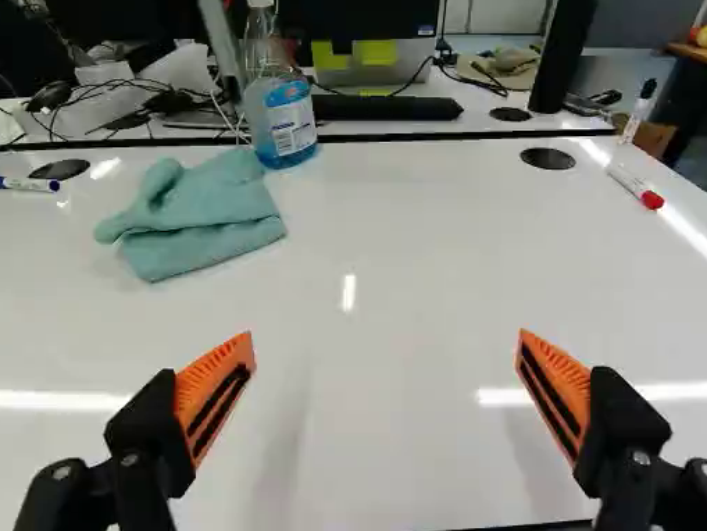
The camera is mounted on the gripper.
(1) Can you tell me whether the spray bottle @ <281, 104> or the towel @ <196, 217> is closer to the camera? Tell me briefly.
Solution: The towel is nearer the lens.
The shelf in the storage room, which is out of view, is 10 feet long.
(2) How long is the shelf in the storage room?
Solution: 10 feet
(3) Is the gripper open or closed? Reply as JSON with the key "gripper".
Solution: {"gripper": "open"}
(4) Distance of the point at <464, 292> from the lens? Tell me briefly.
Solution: I'd estimate 12.8 inches.
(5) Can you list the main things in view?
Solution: White table, cloth, bottle, markers, cables, orange gripper fingers
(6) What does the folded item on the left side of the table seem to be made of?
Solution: It seems to be made of soft fabric.
